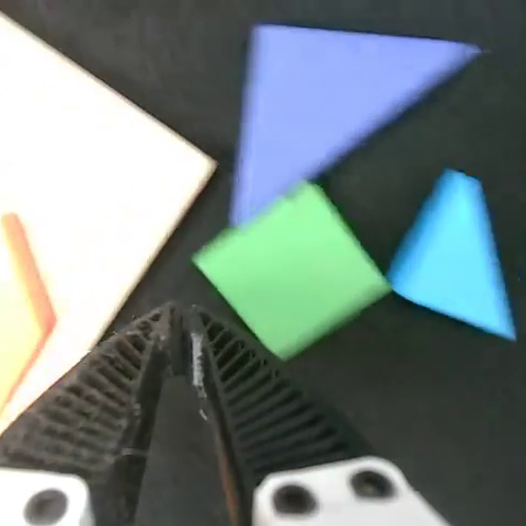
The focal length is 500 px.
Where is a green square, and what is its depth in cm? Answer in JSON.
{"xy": [290, 267], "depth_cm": 13.4}
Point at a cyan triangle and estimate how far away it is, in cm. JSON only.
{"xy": [457, 256], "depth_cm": 13.0}
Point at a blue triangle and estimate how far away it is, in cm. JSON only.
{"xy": [329, 93], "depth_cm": 11.9}
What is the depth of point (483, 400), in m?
0.153
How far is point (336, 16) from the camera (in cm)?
12.2
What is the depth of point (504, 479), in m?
0.161
